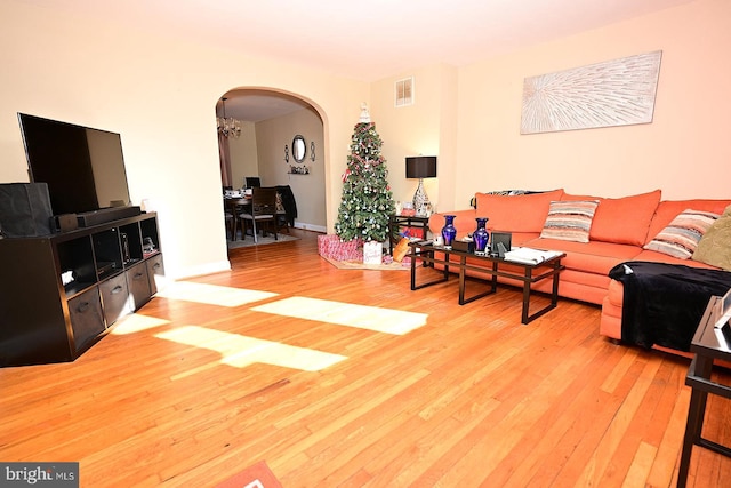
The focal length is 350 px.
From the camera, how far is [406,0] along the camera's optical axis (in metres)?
2.93

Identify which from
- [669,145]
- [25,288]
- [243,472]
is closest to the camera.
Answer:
[243,472]

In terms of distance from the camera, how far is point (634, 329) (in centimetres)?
220

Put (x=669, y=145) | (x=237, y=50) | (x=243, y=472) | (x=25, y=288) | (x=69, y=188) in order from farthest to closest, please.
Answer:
(x=237, y=50) → (x=669, y=145) → (x=69, y=188) → (x=25, y=288) → (x=243, y=472)

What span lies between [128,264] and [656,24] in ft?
16.8

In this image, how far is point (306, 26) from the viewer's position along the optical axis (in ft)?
11.2

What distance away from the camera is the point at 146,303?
3223 millimetres

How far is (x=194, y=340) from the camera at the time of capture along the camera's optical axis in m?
2.48

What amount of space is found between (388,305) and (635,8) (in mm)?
3364

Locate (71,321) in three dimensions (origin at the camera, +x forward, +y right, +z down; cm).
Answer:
(223, -185, 49)

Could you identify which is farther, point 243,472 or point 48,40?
point 48,40

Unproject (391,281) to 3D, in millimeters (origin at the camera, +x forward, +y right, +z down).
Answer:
(3811, 277, 406)

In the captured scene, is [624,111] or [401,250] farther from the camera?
[401,250]

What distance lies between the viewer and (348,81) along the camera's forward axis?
5.18 meters

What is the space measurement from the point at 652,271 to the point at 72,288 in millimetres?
3805

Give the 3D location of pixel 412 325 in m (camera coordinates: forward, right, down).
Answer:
(2.67, 0.36, 0.61)

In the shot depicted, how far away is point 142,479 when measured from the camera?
4.35ft

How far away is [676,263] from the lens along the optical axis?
102 inches

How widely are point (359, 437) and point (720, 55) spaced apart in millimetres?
4075

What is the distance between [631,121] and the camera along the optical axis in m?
3.39

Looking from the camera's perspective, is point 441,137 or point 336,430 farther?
point 441,137

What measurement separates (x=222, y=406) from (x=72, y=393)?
2.80 ft

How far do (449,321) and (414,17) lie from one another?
8.95ft
